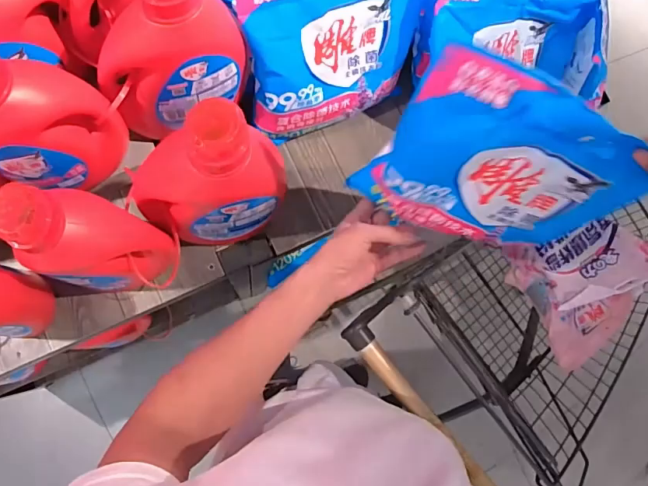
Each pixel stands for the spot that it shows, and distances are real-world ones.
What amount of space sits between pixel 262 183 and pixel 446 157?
7.51 inches

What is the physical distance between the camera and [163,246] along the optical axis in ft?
1.887

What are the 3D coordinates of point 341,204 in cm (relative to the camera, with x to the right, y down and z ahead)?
(2.7, -5.9, 74.0)

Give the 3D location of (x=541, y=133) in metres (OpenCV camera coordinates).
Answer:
(0.185, -0.092, 0.370)

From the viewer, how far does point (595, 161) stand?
381mm

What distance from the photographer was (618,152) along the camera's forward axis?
0.357 meters

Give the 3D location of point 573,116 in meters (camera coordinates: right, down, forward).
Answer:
(0.203, -0.101, 0.344)

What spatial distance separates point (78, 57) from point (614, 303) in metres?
1.238

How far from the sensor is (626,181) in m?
0.390

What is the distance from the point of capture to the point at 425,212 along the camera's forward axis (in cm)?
53.8

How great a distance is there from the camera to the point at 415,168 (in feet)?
1.519

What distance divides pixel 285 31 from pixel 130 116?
236mm

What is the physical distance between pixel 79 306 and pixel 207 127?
0.405m

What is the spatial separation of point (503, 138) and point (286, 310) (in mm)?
264

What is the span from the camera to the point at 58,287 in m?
0.619

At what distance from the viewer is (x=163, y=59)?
451 mm

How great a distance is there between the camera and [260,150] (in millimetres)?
471
